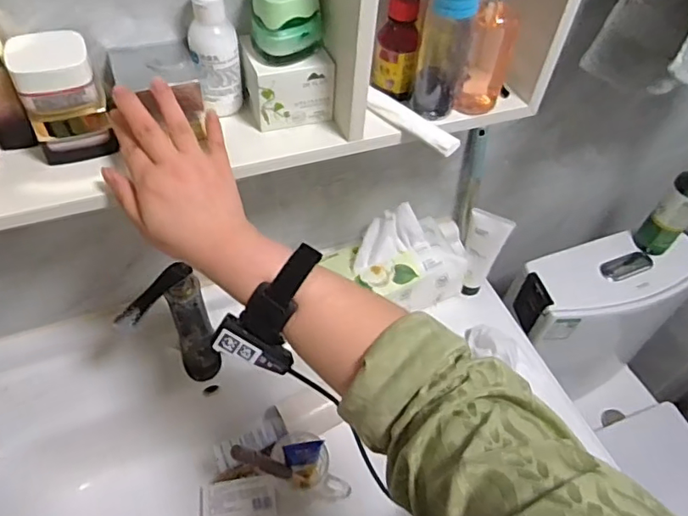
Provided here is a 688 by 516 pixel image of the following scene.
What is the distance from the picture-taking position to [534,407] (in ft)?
1.203

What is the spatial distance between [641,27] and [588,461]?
1.740ft

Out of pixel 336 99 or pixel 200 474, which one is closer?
pixel 336 99

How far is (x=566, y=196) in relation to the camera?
99.1cm

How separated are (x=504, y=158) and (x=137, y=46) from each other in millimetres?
567

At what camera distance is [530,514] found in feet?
0.872

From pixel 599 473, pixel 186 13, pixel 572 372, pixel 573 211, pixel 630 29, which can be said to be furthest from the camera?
pixel 572 372

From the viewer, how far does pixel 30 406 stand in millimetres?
702

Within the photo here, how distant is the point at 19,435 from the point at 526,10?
78.7 cm

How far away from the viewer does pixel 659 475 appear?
1142 mm

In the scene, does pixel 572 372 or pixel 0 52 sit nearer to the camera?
pixel 0 52

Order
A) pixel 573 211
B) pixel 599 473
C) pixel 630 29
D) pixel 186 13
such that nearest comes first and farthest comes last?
pixel 599 473 → pixel 186 13 → pixel 630 29 → pixel 573 211

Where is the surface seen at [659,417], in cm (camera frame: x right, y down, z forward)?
(68.5, 34.7, 116.5)

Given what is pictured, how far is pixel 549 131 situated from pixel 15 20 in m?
0.755

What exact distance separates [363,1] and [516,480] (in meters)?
0.359

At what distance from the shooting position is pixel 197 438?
2.615 feet

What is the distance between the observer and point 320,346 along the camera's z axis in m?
0.424

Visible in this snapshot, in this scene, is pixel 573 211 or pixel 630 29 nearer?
pixel 630 29

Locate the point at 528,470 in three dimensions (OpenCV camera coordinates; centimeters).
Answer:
(10.2, 11.7, 29.7)

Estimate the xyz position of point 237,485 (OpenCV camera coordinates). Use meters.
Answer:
(-0.151, 0.321, 0.758)

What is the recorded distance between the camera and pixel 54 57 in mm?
440

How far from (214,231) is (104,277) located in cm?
35.4

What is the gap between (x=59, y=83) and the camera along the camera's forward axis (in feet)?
1.436
